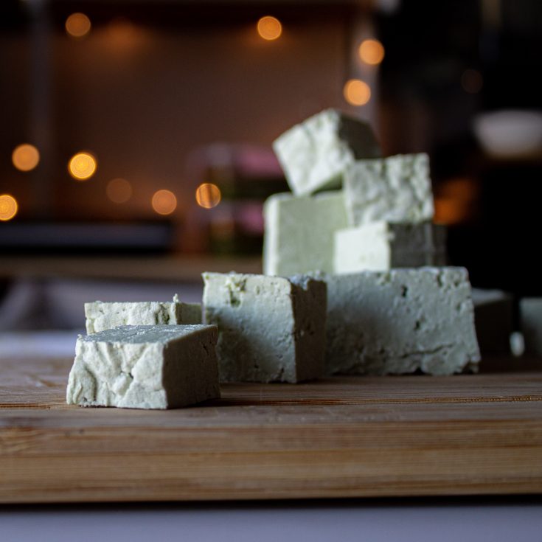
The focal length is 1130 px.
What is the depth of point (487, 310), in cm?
39.1
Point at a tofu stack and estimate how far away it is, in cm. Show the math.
Location: (369, 251)
Endpoints: (303, 123), (436, 373)
Size in pixels = sqrt((436 - 303)^2 + (373 - 123)^2) = 283 px
Actual size ≈ 9.4 cm
Depth = focal length * actual size / size in pixels = 1130 * 9.4 / 283 = 37.5 cm
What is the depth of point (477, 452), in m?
0.27
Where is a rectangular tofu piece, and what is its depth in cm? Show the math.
Location: (401, 321)
Endpoints: (327, 323), (473, 321)
Size in pixels = sqrt((473 - 327)^2 + (323 - 321)^2) = 146 px
Actual size ≈ 4.5 cm
Depth = focal length * actual size / size in pixels = 1130 * 4.5 / 146 = 34.8 cm
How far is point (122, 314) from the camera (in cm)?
32.2
